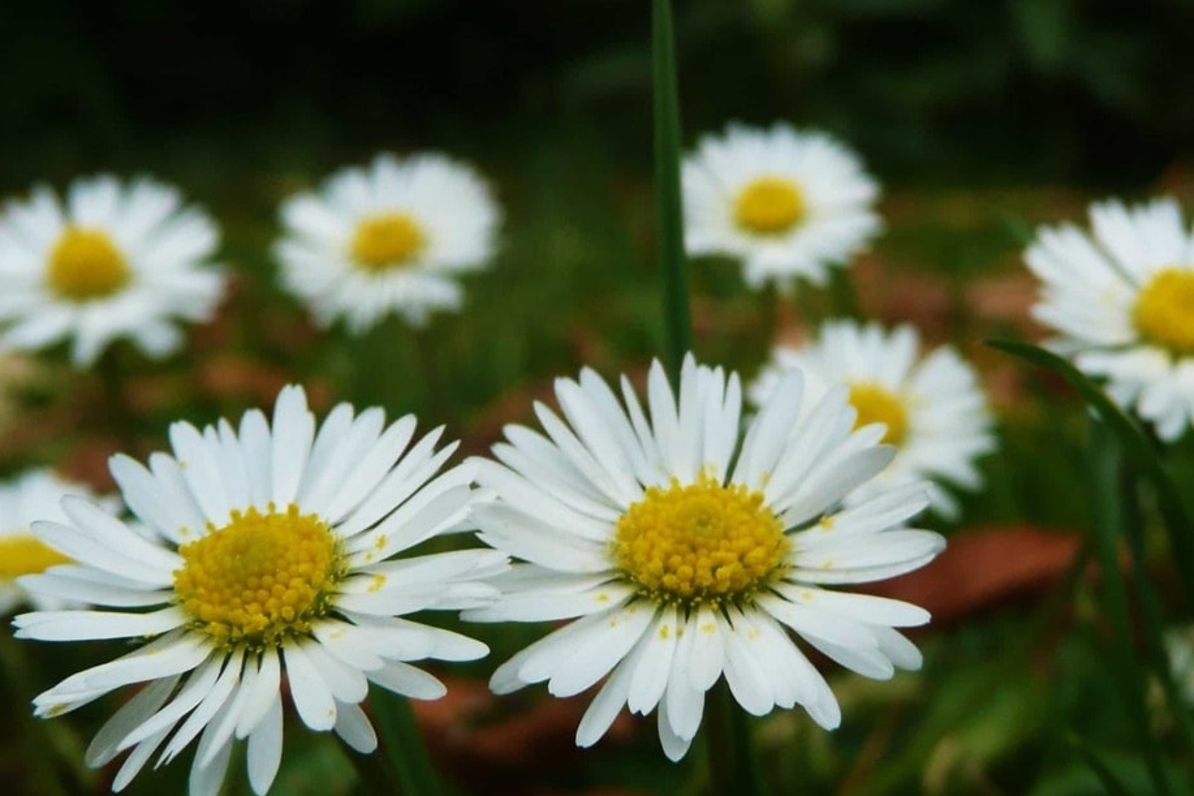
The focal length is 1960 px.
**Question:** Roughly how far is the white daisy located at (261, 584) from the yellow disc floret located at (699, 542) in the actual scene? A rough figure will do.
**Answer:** 20 mm.

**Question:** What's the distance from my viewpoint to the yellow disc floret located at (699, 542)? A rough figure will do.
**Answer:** 91 mm.

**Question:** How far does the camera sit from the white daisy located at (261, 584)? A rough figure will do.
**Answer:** 89 mm.

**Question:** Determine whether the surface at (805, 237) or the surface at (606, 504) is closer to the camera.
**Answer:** The surface at (606, 504).

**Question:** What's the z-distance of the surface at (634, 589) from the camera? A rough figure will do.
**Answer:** 91 mm.

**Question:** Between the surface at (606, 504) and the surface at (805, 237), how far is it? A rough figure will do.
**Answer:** 70 mm.

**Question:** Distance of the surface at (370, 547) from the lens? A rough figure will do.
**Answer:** 91 mm.

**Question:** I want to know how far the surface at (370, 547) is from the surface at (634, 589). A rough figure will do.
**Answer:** 12 mm.

